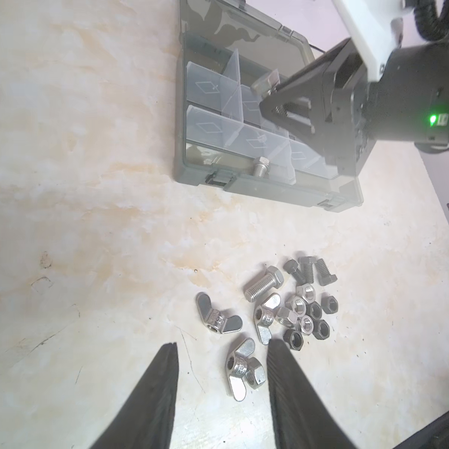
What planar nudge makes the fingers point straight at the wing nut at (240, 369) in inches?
0.9 inches to the right; 6.3 inches down
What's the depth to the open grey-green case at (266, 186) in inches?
approx. 12.6 inches
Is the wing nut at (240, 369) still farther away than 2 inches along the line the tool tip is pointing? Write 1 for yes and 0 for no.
1
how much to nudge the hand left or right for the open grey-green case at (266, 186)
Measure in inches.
2.5 inches to the right
